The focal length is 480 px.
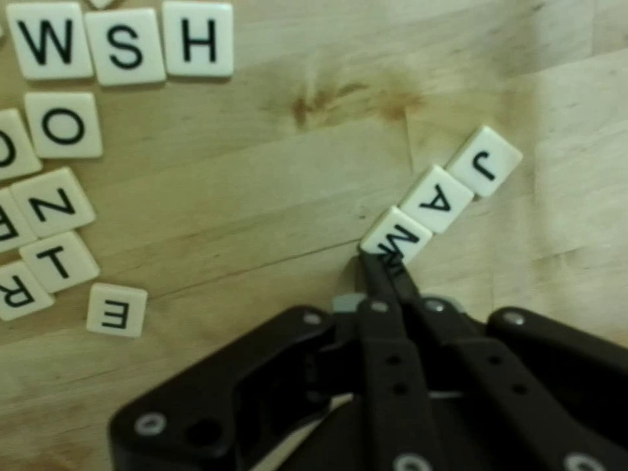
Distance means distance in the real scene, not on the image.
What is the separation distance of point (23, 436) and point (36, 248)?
8.9 centimetres

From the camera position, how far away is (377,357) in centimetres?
9.9

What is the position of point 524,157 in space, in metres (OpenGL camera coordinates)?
(0.071, 0.026, -0.167)

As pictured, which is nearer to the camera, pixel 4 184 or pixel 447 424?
pixel 447 424

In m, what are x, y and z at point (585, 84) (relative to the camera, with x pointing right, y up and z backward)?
(0.086, 0.048, -0.158)

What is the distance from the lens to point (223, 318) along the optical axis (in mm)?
176

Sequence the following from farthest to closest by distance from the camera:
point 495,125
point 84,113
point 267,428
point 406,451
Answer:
point 495,125
point 84,113
point 267,428
point 406,451

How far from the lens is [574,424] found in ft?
0.26

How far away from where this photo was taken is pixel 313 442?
3.32 inches

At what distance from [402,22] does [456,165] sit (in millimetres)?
48

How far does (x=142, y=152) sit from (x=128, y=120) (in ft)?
0.03

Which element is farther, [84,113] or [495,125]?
[495,125]

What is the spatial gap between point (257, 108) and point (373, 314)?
7.0 cm

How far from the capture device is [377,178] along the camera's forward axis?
161mm

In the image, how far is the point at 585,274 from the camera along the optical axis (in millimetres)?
193

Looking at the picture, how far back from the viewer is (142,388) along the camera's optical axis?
185mm

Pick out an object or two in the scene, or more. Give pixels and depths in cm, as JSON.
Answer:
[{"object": "letter tiles", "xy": [63, 144], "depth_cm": 13.7}]

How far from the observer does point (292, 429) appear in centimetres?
11.5
